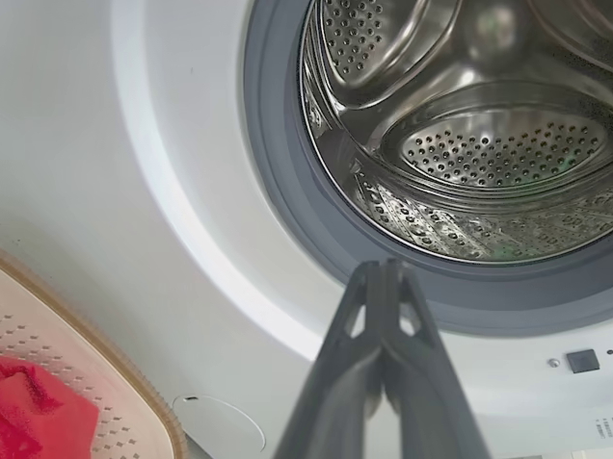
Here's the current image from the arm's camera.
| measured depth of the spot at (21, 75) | 15 inches |
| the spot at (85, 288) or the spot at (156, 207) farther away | the spot at (85, 288) |
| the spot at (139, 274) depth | 18 inches |
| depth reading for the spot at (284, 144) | 14 inches |
